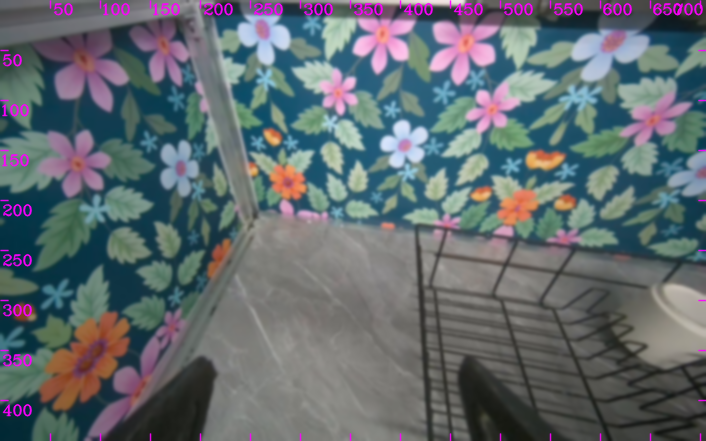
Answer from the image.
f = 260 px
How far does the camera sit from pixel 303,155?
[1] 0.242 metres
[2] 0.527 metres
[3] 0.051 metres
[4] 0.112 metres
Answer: 2
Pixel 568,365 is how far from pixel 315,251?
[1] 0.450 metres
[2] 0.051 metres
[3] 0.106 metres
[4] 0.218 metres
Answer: 1
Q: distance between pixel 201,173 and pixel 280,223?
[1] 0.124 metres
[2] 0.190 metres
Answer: 2
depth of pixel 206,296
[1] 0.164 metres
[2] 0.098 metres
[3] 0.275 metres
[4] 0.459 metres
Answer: 4
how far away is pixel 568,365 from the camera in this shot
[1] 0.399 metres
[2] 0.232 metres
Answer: 1
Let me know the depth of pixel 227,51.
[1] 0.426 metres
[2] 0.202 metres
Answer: 1
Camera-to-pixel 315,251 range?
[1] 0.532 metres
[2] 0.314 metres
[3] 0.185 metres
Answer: 1
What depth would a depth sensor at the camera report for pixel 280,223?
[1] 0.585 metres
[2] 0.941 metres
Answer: 1
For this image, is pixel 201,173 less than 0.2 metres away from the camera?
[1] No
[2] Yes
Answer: 1
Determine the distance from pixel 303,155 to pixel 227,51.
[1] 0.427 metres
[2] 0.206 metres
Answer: 2
